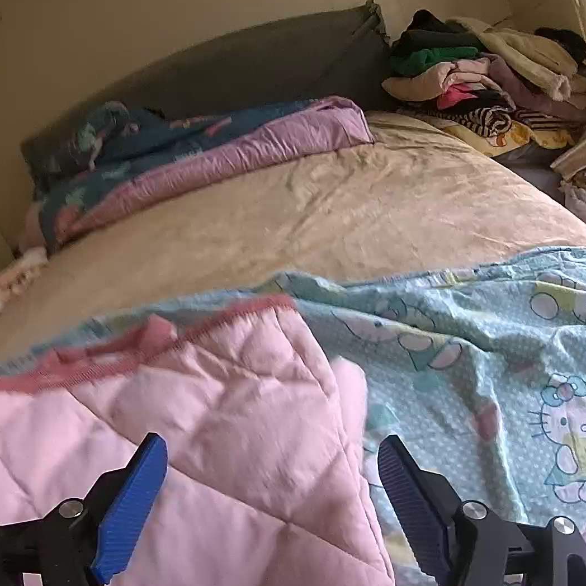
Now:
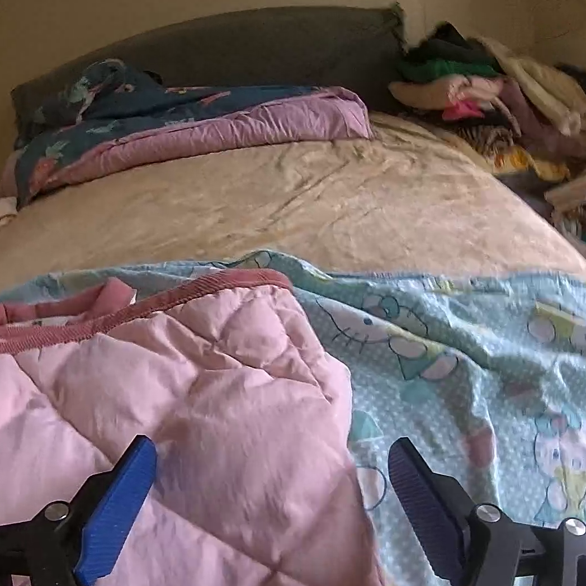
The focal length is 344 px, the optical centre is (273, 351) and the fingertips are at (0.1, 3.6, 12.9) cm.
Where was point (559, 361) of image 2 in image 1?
[559, 333]
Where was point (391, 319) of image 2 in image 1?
[400, 319]
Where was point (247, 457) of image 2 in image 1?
[263, 441]
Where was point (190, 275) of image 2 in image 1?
[221, 304]
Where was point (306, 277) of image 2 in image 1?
[321, 292]
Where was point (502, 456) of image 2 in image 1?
[510, 429]
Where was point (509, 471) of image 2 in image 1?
[517, 442]
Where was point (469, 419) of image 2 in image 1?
[476, 398]
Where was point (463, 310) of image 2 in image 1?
[467, 299]
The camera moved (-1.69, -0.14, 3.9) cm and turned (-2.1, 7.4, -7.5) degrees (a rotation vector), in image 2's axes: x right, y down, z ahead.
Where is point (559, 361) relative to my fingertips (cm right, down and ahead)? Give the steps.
Match in image 1: (559, 333)
Lens distortion: large, but it has little effect on this depth
Without the rotation = (559, 333) rotated by (2.1, -7.4, 7.5) degrees = (492, 354)
Parallax in x = 492 − 559 = -67 px
Pixels from centre = 492 − 273 = 219 px
Depth = (focal length × move right − pixels from centre × move ahead) / parallax = (344 × (-1.69) − 219 × 3.9) / (-67) = (-581.36 − 854.1) / (-67) = -1435.46 / (-67) = 21.4 cm
Right of the camera ≈ 24.0 cm
Down from the camera ≈ 0.8 cm
Offset = (right, down, depth) − fingertips = (24.0, 0.8, 21.4) − (0.1, 3.6, 12.9) = (23.9, -2.8, 8.5) cm
Is that point where the fingertips would close? no
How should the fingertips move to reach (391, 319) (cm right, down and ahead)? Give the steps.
Match in image 1: (400, 319)
Lens distortion: small
Without the rotation = (400, 319) rotated by (2.1, -7.4, 7.5) degrees = (356, 321)
Parallax in x = 356 − 391 = -35 px
Pixels from centre = 356 − 273 = 83 px
Depth = (focal length × move right − pixels from centre × move ahead) / parallax = (344 × (-1.69) − 83 × 3.9) / (-35) = (-581.36 − 323.7) / (-35) = -905.06 / (-35) = 25.9 cm
Right of the camera ≈ 9.3 cm
Down from the camera ≈ -2.5 cm
Offset = (right, down, depth) − fingertips = (9.3, -2.5, 25.9) − (0.1, 3.6, 12.9) = (9.2, -6.1, 13.0) cm
Is that point where the fingertips would close? no
